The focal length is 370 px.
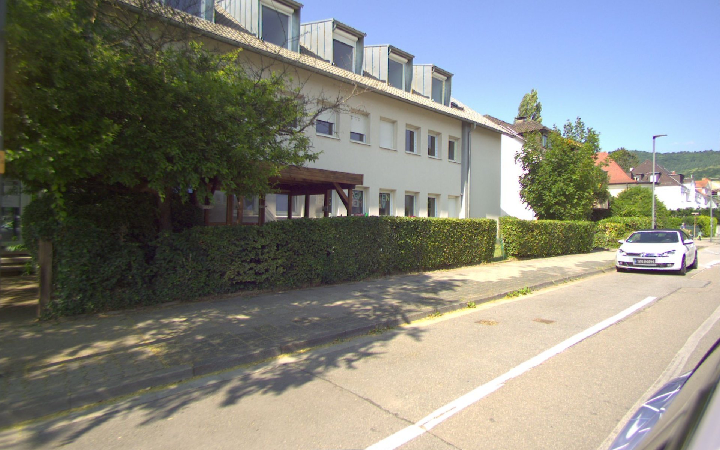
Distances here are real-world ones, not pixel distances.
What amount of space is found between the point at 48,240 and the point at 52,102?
77.6 inches

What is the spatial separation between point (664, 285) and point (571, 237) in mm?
8051

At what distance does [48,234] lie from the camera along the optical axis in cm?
527

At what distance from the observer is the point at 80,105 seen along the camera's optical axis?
179 inches

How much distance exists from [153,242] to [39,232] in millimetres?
1459

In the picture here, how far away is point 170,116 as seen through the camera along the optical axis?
5.22 meters

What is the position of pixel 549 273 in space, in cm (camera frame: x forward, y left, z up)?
(1064, -557, -144)

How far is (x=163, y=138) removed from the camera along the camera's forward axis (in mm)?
5235

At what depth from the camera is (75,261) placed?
17.8ft

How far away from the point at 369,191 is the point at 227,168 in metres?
10.3

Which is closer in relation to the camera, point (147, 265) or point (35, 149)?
point (35, 149)

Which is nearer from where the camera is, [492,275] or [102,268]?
[102,268]

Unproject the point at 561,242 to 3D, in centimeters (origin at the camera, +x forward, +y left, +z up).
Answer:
(1608, -893, -92)

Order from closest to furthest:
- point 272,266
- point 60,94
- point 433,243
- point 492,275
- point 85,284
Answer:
point 60,94
point 85,284
point 272,266
point 492,275
point 433,243

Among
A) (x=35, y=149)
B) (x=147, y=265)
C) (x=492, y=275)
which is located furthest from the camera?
(x=492, y=275)

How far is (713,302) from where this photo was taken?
7199 millimetres

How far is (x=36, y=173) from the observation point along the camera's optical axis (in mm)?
4459

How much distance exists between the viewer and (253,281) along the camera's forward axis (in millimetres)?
7315

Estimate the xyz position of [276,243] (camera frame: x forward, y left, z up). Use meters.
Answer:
(7.76, 1.63, -0.47)

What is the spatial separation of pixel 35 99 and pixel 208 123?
1995 mm

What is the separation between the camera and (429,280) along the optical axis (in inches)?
354

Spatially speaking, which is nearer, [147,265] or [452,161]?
[147,265]

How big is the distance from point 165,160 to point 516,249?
489 inches
